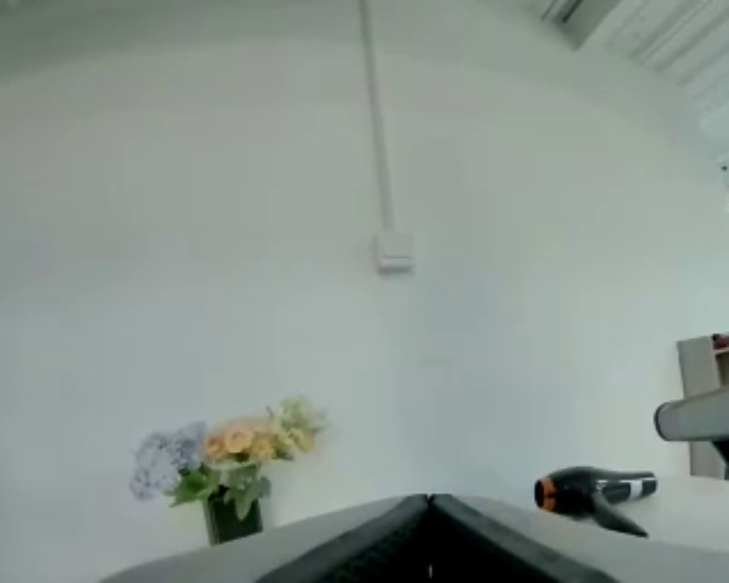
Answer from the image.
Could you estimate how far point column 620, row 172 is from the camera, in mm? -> That's 1105 mm.
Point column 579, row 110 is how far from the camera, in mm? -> 1171 mm from the camera.
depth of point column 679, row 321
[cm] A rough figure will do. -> The depth is 95 cm.
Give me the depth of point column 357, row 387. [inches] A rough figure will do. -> It's about 29 in away.
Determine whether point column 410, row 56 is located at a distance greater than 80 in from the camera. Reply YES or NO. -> NO.
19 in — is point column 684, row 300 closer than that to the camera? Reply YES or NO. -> NO.
